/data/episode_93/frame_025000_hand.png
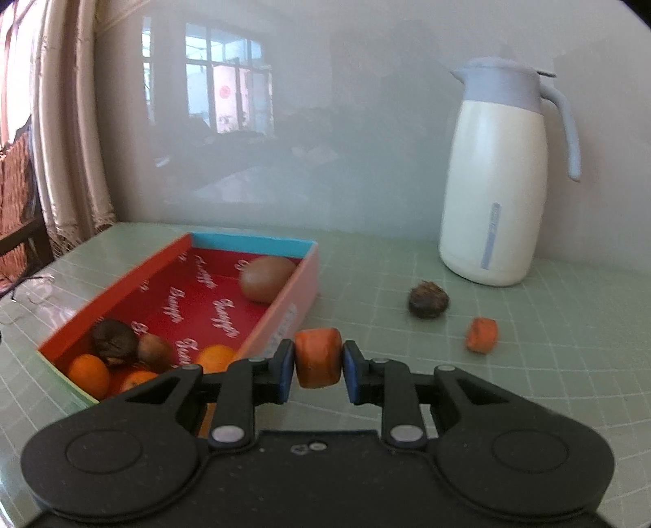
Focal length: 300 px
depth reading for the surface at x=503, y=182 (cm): 26.9
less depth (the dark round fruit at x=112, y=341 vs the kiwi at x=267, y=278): dark round fruit
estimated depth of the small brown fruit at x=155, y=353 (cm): 21.4
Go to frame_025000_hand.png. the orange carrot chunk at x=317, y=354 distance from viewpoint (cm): 11.5
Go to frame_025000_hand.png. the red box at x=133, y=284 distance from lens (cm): 26.9
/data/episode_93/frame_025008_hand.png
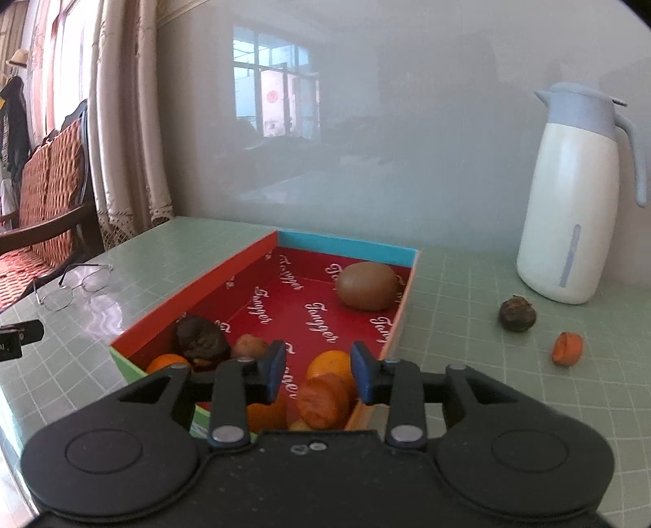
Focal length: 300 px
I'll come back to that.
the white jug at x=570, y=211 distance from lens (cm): 24.8
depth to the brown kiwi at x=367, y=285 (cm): 28.5
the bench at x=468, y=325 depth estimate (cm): 27.5
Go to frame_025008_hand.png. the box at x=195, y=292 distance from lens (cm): 25.0
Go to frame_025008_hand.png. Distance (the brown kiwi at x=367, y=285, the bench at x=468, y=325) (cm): 11.2
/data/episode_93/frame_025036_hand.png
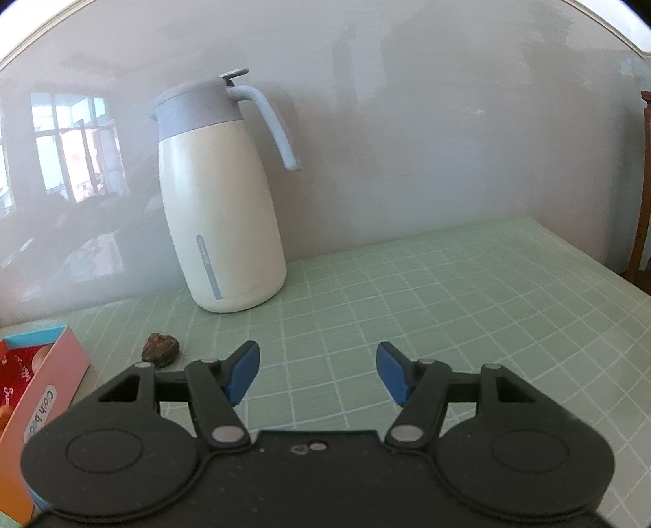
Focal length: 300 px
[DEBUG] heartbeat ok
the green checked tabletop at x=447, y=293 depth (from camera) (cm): 32.0
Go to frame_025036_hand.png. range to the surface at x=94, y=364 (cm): 28.5
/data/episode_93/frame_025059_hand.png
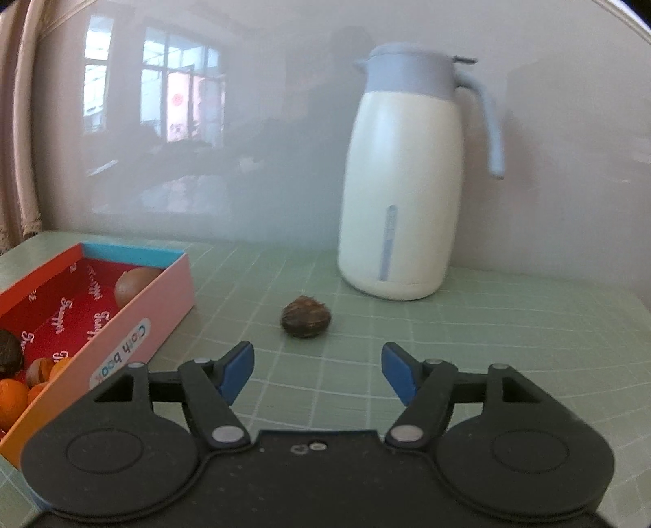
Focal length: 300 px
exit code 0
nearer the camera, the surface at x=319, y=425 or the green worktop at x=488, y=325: surface at x=319, y=425
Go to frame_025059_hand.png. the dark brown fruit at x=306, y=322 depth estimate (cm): 24.9
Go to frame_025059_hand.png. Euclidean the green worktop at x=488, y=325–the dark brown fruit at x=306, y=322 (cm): 19.1
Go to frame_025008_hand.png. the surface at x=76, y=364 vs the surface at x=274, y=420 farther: surface at x=76, y=364
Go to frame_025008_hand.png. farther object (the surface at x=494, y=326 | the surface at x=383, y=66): surface at x=383, y=66
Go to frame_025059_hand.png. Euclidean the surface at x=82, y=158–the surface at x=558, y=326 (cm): 84.6
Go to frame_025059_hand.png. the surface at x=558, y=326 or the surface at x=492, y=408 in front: surface at x=492, y=408
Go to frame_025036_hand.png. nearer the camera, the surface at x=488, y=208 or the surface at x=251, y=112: surface at x=251, y=112
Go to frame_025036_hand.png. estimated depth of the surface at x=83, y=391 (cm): 24.4
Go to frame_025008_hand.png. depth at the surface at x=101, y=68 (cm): 43.7
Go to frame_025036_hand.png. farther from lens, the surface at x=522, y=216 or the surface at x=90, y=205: surface at x=522, y=216
